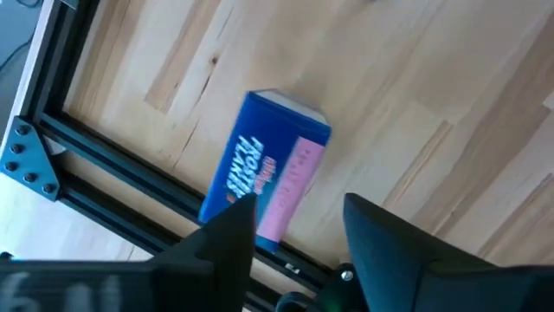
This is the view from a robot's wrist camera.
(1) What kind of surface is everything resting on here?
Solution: Things are resting on a light wooden surface with visible grain.
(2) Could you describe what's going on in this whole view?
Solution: A small blue block with white lettering, a pink stripe and a pale end lies on light wood, next to black metal rails. A blue plate with bolts joins the rails on the left. Two dark gripper fingers reach in from the bottom edge.
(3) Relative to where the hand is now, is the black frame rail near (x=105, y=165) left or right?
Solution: Left.
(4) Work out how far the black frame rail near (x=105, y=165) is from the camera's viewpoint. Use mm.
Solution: 259 millimeters.
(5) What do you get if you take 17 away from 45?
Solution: Taking 17 away from 45 leaves 28.
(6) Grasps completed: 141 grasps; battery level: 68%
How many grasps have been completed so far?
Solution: So far, 141 grasps have been completed.
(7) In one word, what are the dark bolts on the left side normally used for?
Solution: Fastening
